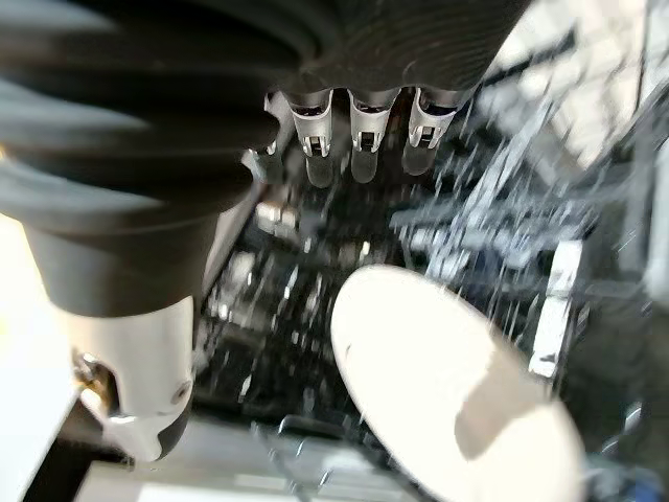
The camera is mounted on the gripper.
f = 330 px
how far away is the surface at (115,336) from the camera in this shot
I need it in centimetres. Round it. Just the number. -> 7
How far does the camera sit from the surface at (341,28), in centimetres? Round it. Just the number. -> 6
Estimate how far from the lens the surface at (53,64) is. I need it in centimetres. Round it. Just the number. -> 4
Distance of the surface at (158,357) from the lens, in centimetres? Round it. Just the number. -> 8
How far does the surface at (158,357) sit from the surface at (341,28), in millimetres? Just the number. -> 78
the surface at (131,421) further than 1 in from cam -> yep
